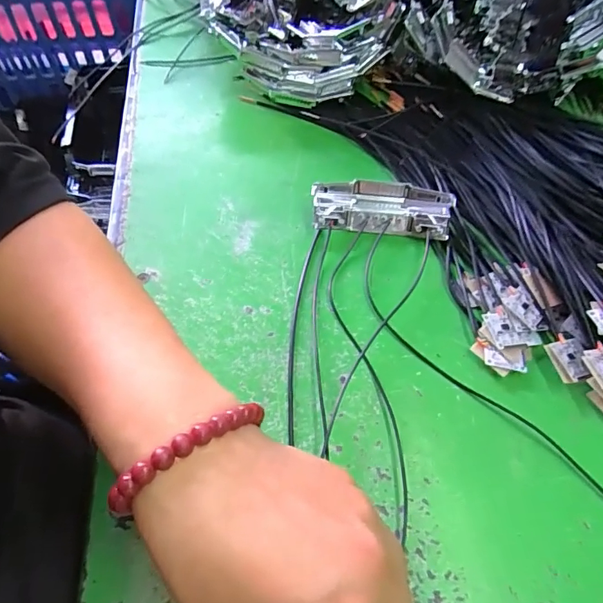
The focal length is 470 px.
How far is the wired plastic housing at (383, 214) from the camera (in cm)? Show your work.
Edge pixels: (312, 201), (451, 214)
Real span: about 10.2 cm
Apparent span = sqrt((451 - 312)^2 + (214 - 201)^2) = 140 px
Distance from the camera = focal length * real span / apparent span = 470 * 10.2 / 140 = 34.2 cm
